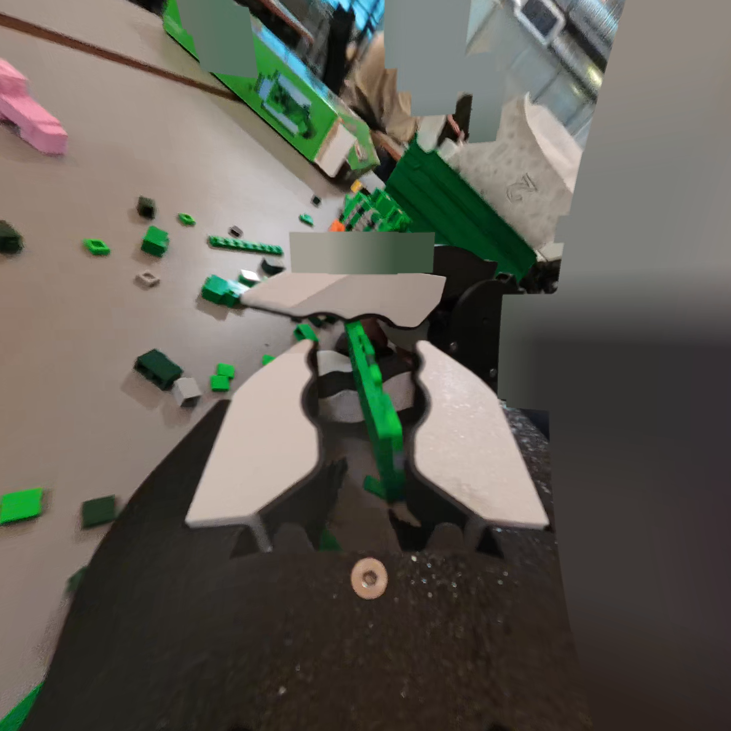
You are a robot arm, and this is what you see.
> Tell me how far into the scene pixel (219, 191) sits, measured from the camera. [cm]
Looks like 27.1 cm.
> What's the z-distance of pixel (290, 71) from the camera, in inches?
16.9 in.
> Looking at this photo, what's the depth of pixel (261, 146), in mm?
400 mm, roughly.
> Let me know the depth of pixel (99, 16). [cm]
About 33.6 cm from the camera.
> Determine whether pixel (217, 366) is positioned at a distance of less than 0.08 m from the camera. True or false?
False.
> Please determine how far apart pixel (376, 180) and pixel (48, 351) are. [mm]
Roughly 759 mm.
